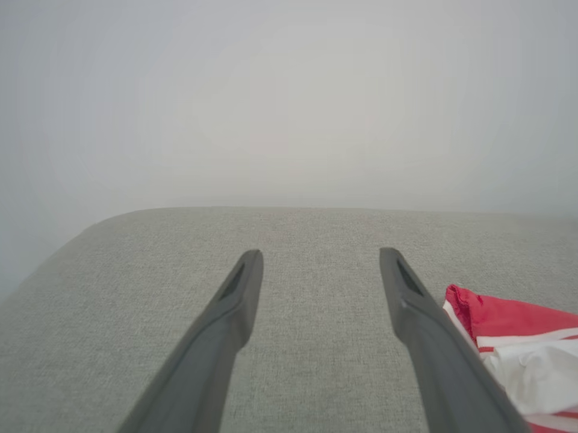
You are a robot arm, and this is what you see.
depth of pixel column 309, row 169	60.3 centimetres
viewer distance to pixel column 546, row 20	41.9 centimetres
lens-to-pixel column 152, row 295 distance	29.5 centimetres
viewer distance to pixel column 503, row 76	47.6 centimetres
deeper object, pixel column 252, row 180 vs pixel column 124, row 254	pixel column 252, row 180
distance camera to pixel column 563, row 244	31.4 centimetres
